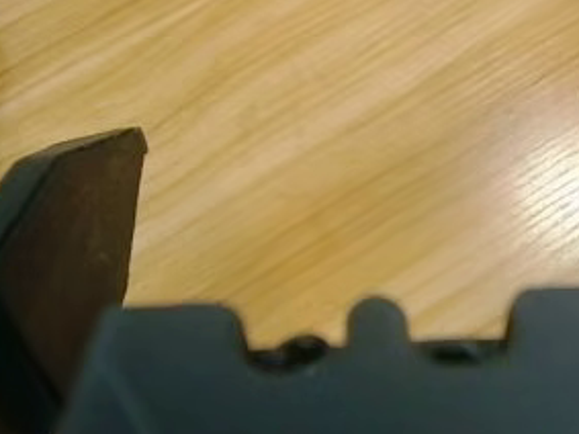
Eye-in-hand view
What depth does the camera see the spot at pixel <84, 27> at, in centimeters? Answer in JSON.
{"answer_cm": 30.4}
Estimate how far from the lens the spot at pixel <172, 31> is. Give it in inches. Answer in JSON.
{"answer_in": 11.9}
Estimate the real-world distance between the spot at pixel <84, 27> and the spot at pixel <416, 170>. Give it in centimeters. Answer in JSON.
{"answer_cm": 17.6}
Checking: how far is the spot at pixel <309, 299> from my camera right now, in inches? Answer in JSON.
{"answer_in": 11.3}
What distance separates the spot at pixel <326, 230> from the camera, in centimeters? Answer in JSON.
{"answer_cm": 28.8}
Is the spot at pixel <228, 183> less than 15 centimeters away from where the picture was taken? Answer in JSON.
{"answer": false}
